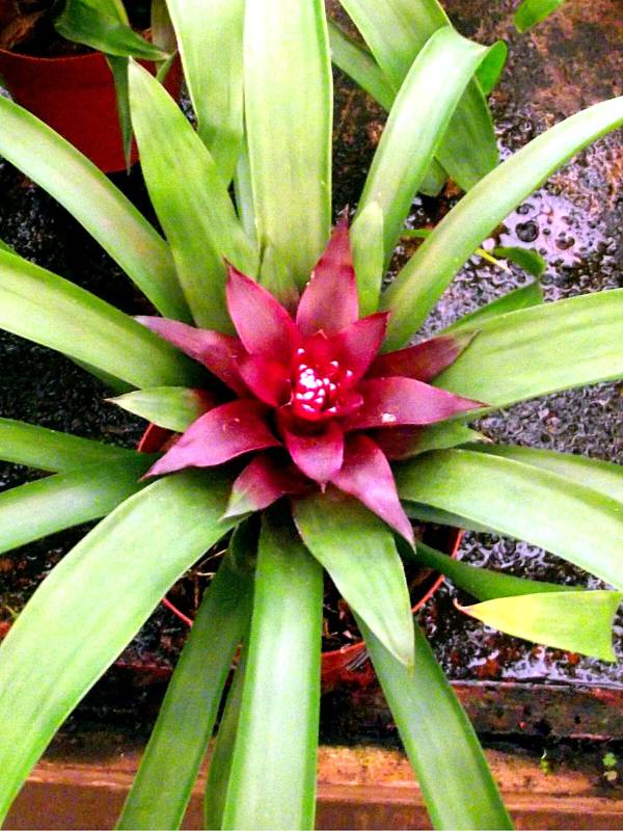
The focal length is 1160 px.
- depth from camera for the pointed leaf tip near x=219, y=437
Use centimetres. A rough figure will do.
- 46 centimetres
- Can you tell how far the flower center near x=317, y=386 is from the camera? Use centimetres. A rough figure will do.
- 46 centimetres
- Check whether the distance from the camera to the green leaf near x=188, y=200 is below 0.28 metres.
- no
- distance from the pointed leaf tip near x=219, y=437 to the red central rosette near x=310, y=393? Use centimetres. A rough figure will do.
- 4 centimetres
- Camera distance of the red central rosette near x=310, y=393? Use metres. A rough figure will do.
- 0.46 metres
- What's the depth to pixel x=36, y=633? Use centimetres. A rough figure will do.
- 41 centimetres
